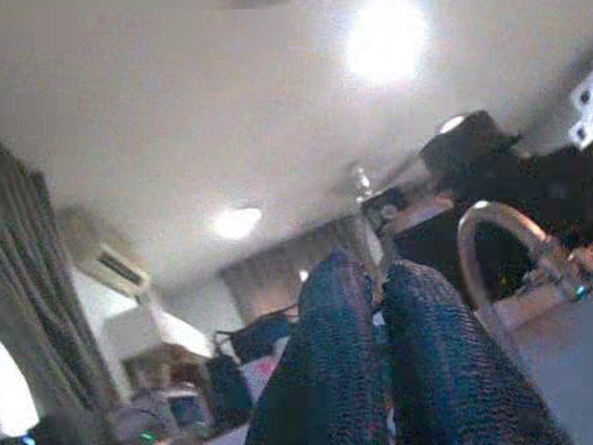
Identify whichever of the spot at pixel (378, 323) and the spot at pixel (277, 437) lies farther from the camera.
Answer: The spot at pixel (378, 323) is more distant.
What is the distance between the camera and the curved tap at (524, 225)?
Answer: Looks like 43.9 cm.
Tell me the distance between the camera and the spot at pixel (388, 327).
Answer: That's 8.1 cm.
Depth estimate for the spot at pixel (365, 385), please.
Answer: It's roughly 6.4 cm from the lens.
Is the spot at pixel (507, 377) nearer to the camera than the spot at pixel (514, 303), or the other way round?
Answer: It's the spot at pixel (507, 377).
How far away does the spot at pixel (448, 355) sit from the point where this was shot?
Answer: Depth: 6.7 cm.
